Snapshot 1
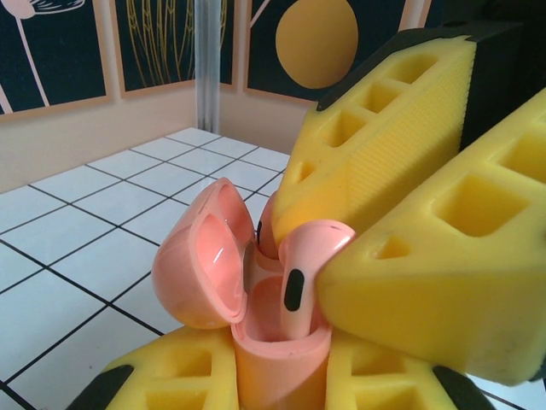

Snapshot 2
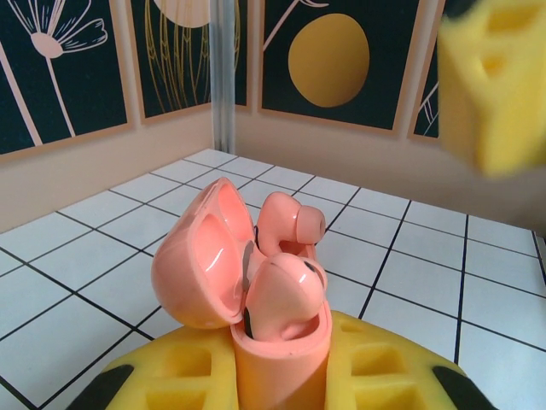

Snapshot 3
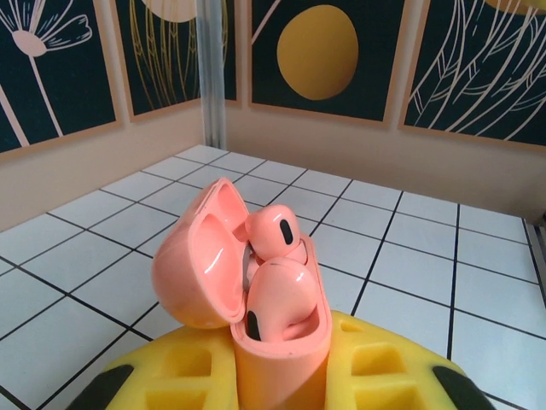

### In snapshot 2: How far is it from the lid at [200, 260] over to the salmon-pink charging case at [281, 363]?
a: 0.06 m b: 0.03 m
b

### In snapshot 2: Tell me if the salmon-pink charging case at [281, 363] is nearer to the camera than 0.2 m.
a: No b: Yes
b

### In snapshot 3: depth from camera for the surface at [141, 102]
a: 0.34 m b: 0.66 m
b

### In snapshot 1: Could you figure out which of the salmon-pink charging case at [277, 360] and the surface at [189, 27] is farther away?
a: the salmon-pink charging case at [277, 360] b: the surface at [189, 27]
b

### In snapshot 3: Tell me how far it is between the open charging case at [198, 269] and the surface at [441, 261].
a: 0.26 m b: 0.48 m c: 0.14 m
b

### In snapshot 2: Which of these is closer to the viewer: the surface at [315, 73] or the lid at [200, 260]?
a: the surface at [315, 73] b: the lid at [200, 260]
b

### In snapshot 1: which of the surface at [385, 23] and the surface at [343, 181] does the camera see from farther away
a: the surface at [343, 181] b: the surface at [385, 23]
b

